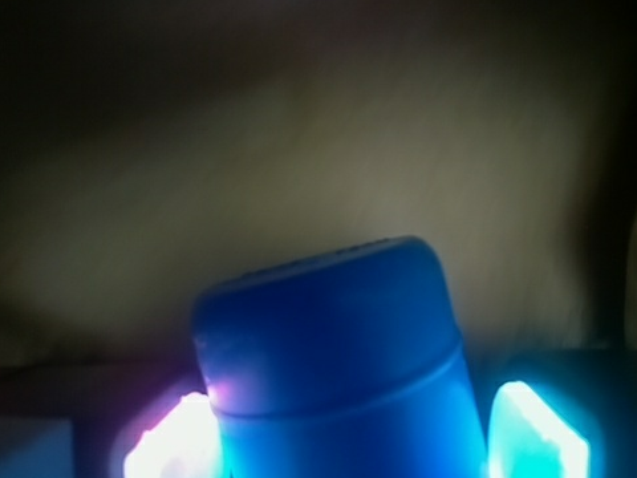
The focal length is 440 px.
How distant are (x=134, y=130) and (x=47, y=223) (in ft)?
0.07

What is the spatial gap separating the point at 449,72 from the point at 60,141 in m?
0.08

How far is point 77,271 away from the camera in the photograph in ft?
0.25

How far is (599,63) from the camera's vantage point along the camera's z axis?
0.301 feet

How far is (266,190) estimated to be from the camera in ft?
0.27

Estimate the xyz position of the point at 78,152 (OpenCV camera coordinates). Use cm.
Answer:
(-4.4, -1.6, 8.0)

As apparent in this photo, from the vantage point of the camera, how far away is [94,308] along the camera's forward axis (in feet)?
0.25

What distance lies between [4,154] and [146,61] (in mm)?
31

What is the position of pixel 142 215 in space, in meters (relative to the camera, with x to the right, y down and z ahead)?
(-0.032, -0.004, 0.079)

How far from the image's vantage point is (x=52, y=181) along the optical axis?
0.259 feet

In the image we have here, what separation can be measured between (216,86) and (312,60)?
0.02 m

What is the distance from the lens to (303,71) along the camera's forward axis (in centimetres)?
8.4

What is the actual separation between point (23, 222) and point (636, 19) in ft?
0.45

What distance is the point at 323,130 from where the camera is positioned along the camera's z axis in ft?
0.27

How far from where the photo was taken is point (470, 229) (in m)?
0.08

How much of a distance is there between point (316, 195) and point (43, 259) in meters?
0.05

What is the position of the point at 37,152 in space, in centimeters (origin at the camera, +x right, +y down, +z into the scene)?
(-5.2, -1.6, 8.0)

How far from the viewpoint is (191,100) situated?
82mm
